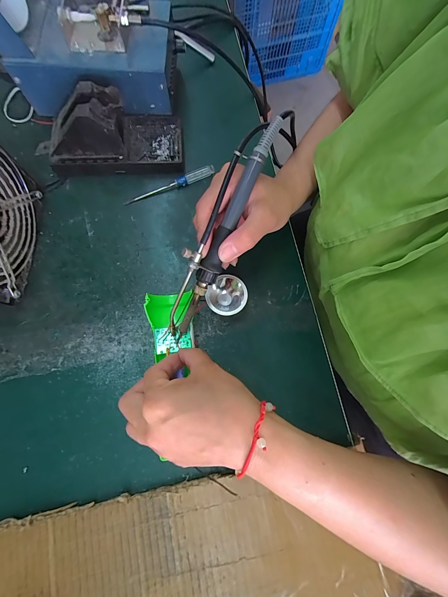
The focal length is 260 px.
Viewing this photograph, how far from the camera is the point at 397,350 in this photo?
184mm

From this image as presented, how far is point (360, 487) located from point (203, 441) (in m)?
0.106

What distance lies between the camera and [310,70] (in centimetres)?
129.3

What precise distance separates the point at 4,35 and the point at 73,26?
7.3 cm

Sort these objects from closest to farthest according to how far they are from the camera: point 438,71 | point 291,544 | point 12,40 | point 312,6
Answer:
point 438,71 < point 291,544 < point 12,40 < point 312,6

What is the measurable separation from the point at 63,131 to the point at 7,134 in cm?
13.3

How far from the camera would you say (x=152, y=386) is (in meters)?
0.193

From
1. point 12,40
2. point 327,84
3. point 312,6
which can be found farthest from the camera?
point 327,84

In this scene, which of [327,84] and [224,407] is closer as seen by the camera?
[224,407]

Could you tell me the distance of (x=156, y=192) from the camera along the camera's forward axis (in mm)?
338

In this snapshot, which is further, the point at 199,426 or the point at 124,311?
the point at 124,311

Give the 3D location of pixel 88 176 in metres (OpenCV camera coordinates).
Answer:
(-0.175, -0.157, 0.340)

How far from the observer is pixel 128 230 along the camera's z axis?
1.075 ft

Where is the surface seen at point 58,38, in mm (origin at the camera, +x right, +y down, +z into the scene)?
(-190, -298, 302)

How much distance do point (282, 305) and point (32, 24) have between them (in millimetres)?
445

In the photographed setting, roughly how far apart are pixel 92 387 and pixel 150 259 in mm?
157

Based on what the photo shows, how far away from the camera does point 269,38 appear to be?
3.756 feet

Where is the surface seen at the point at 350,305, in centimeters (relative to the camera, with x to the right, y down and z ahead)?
(11.1, 0.6, 23.0)

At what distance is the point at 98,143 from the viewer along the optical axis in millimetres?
314

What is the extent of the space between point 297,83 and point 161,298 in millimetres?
1522

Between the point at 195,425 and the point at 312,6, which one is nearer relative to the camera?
the point at 195,425

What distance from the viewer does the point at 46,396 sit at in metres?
0.280

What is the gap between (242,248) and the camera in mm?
230
